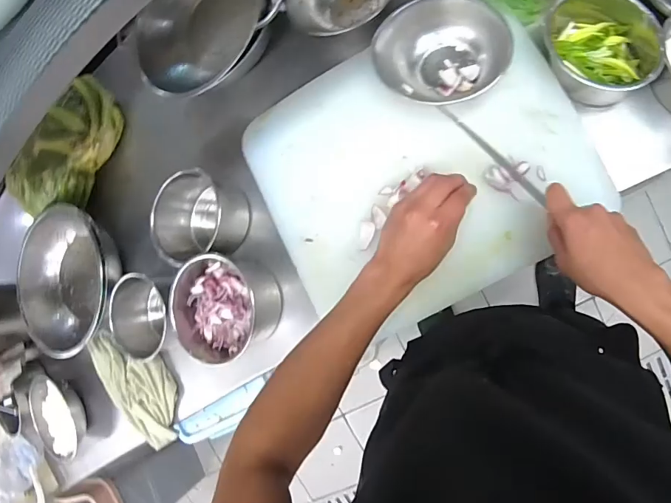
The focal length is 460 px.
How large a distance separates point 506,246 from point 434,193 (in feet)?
0.384

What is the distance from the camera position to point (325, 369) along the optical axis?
16.13 inches

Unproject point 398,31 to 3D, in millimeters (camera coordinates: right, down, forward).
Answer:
(58, -257, 484)

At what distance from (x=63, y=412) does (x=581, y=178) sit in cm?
92.4

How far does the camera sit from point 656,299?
1.020 ft

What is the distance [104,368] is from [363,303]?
20.90 inches

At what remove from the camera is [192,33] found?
64.9 cm

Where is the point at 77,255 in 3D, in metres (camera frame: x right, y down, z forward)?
(-0.460, -0.013, 0.715)

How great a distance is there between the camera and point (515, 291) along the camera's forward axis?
1.287 metres

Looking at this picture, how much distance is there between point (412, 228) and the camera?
435mm

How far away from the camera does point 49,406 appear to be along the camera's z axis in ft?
2.462

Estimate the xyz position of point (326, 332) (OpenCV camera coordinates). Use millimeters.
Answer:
(-10, 75, 430)

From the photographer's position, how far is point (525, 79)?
0.501 metres

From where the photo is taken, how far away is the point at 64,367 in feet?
2.692

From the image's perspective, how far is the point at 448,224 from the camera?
0.450 meters
